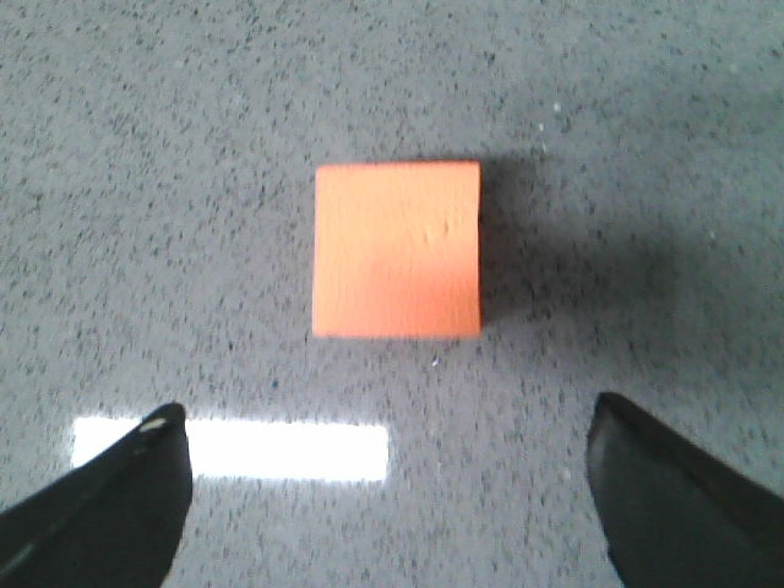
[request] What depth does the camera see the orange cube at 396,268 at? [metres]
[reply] Approximately 0.216 m.
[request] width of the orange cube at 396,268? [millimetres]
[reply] Approximately 59 mm.
